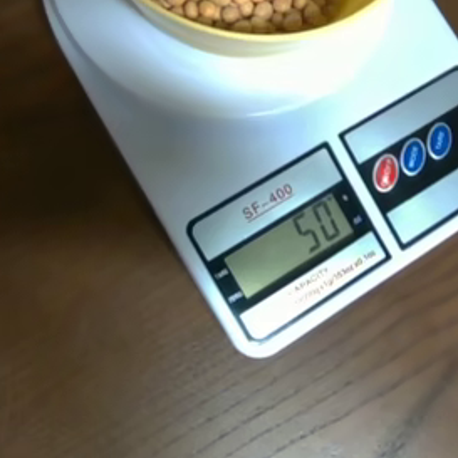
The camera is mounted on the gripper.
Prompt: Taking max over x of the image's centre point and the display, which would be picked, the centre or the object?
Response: the object

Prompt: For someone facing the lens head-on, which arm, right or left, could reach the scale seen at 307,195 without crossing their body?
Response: left

